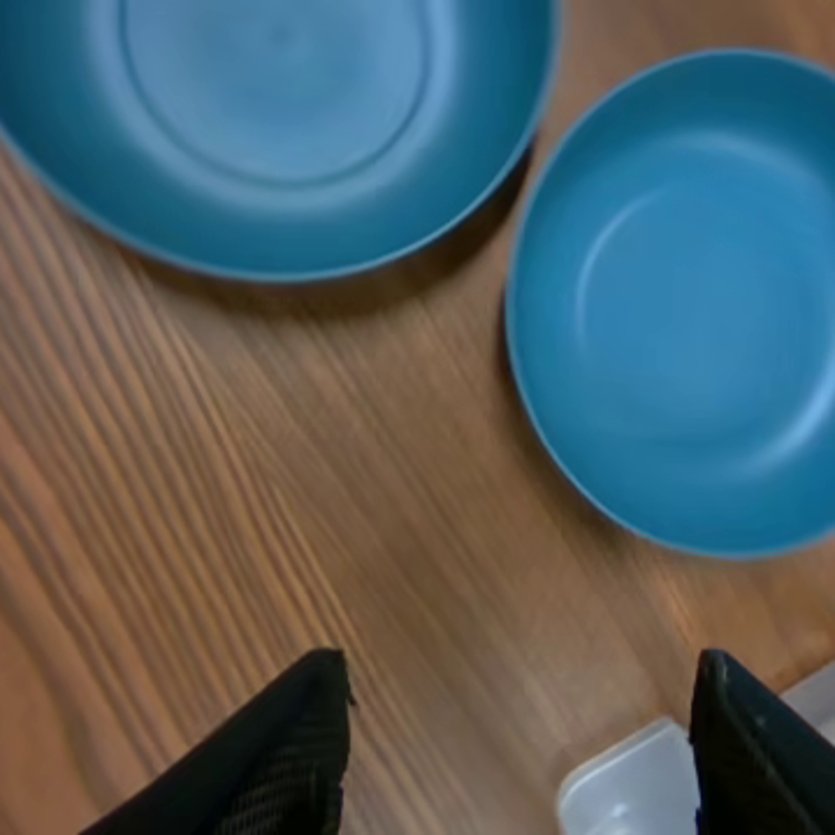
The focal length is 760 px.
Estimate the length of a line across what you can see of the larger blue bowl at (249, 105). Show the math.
Actual size ≈ 17.1 cm
Opposite edges: (3, 141), (529, 141)
Apparent size = 529 - 3 = 526 px
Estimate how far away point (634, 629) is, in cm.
34.9
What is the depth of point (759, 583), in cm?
36.2
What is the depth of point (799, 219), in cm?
34.8
